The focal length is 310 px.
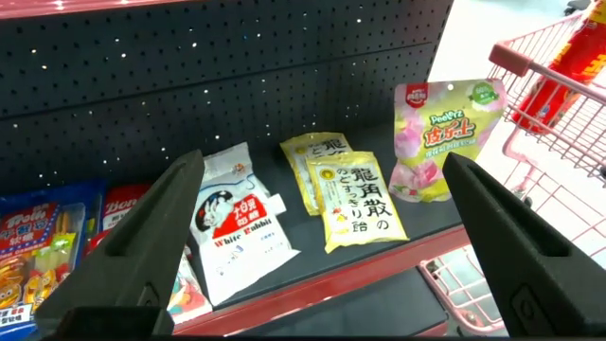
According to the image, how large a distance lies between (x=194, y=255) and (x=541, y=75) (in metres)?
0.602

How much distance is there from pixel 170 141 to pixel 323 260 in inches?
13.27

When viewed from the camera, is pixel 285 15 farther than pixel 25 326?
Yes

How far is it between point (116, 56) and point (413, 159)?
0.462 metres

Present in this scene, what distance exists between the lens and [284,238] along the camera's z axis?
1.544ft

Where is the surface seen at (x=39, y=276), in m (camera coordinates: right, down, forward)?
(-0.349, 0.134, 0.413)

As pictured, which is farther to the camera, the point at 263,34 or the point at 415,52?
the point at 415,52

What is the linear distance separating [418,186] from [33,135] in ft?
1.993

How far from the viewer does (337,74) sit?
0.582 meters

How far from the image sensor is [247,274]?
17.24 inches

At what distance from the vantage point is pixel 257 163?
60.6 centimetres

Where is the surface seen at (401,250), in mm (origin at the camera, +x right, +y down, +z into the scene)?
(156, 118, 486)

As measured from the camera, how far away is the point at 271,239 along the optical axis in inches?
18.21

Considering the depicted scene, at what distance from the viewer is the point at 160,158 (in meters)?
0.567

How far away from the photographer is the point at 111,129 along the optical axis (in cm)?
50.1

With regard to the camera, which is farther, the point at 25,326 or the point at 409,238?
the point at 409,238

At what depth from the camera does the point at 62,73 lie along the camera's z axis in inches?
16.76

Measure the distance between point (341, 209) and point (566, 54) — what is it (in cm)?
40.7

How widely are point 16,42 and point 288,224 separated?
43.2cm

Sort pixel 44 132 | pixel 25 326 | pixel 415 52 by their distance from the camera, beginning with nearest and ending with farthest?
pixel 25 326 → pixel 44 132 → pixel 415 52

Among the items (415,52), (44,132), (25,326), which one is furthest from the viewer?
(415,52)

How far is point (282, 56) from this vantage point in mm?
521

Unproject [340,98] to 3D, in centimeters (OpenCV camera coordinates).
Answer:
(7.8, -15.4, 61.9)
